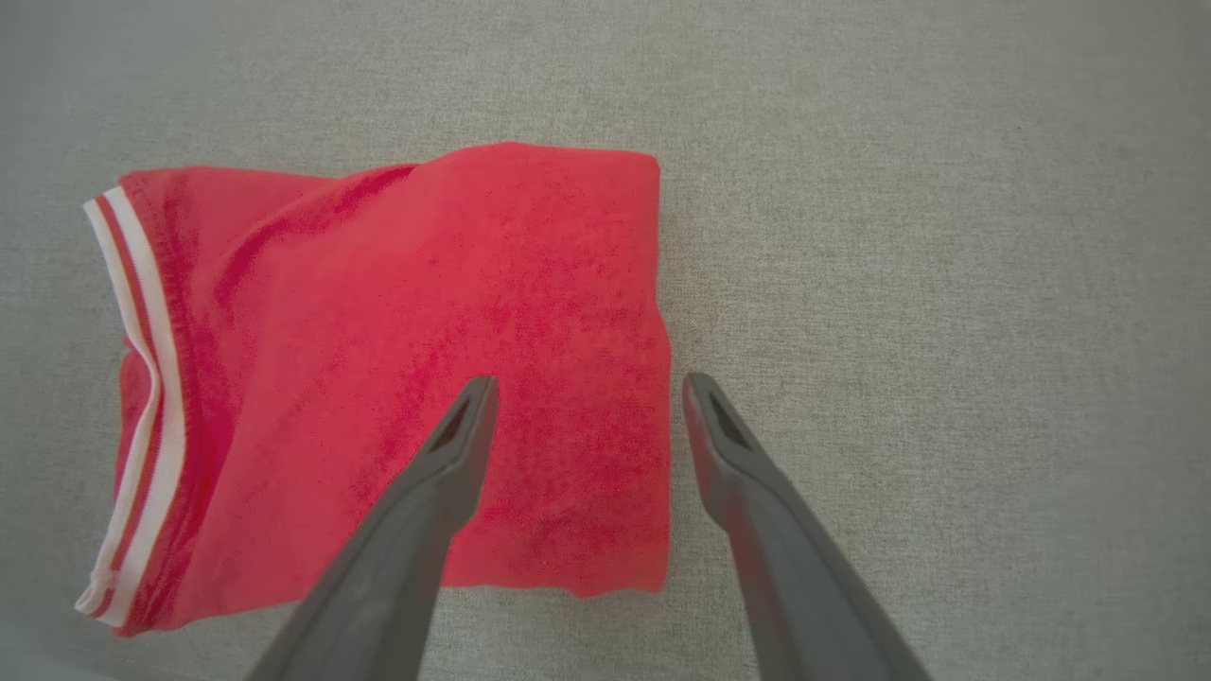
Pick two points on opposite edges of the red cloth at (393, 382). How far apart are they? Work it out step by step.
Physical size ≈ 20.8 cm
Endpoints: (123, 403), (669, 362)
Size in the image = √((669 - 123)² + (403 - 362)²) = 548 px
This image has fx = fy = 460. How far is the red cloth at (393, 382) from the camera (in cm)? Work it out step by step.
Distance = focal length × physical size / size in the image = 460 × 20.8 / 548 = 17.5 cm
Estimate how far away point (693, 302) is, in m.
0.187
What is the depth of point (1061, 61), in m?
0.221
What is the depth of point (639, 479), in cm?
15.9
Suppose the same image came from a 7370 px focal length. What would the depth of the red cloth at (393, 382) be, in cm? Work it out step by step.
Distance = focal length × physical size / size in the image = 7370 × 20.8 / 548 = 279.7 cm
